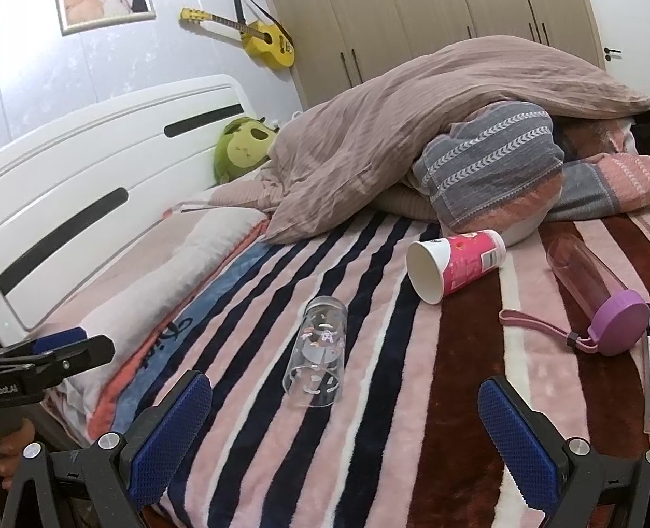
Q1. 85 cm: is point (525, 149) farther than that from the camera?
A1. Nope

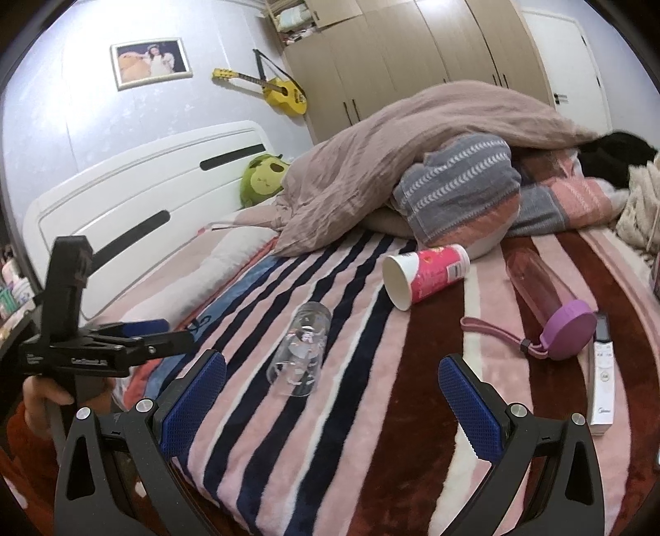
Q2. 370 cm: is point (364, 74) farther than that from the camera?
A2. Nope

